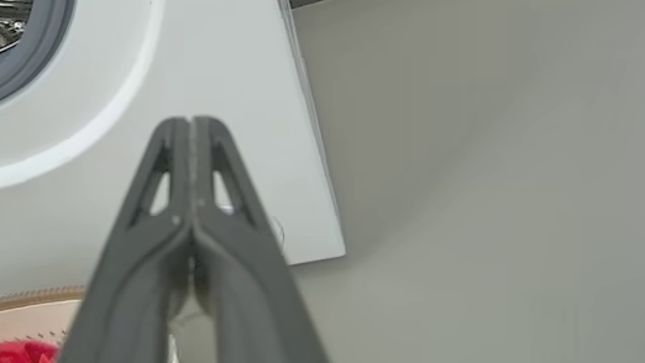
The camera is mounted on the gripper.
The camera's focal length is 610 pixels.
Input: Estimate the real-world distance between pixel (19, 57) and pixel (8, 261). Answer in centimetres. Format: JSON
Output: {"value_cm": 26.5}
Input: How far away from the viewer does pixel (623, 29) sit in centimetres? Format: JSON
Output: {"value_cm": 91.5}
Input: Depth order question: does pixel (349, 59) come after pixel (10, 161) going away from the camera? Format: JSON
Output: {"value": true}
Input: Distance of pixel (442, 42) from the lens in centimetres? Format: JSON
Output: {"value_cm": 96.9}
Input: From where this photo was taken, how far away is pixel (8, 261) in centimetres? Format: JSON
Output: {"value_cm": 63.0}
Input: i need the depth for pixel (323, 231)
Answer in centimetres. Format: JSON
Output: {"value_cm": 65.8}
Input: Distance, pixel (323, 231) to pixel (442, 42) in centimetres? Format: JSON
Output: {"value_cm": 44.5}
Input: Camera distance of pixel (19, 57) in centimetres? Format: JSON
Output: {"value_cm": 47.2}
